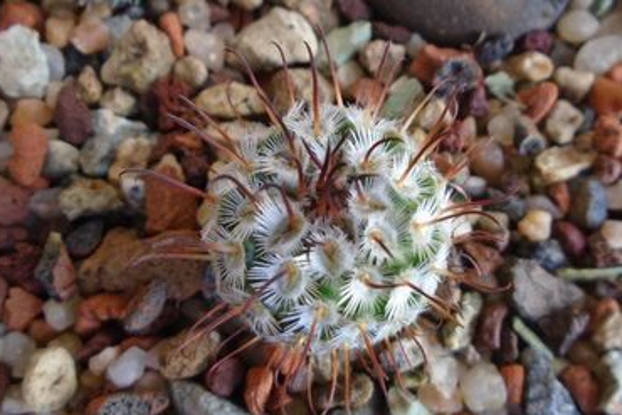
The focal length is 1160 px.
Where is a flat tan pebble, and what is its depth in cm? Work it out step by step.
Position in the image: (49, 380)
Endpoints: (37, 410), (63, 348)
Apparent size = √((63 − 37)² + (410 − 348)²) = 67 px
Real size ≈ 1.1 cm
Depth = focal length × real size / apparent size = 1160 × 1.1 / 67 = 19.0 cm
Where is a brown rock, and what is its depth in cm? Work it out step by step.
Position in the image: (168, 200)
Endpoints: (165, 157), (170, 229)
Apparent size = √((170 − 165)² + (229 − 157)²) = 72 px
Real size ≈ 1.2 cm
Depth = focal length × real size / apparent size = 1160 × 1.2 / 72 = 19.3 cm
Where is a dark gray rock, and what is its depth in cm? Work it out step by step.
Position in the image: (540, 291)
Endpoints: (511, 278), (572, 303)
Apparent size = √((572 − 511)² + (303 − 278)²) = 66 px
Real size ≈ 1.1 cm
Depth = focal length × real size / apparent size = 1160 × 1.1 / 66 = 19.3 cm
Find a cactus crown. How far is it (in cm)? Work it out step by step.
Position in the image: (328, 227)
Endpoints: (244, 318), (412, 140)
Apparent size = √((412 − 244)² + (318 − 140)²) = 245 px
Real size ≈ 3.4 cm
Depth = focal length × real size / apparent size = 1160 × 3.4 / 245 = 16.1 cm
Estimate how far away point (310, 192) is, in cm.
15.9
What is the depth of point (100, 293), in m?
0.194
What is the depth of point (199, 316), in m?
0.193
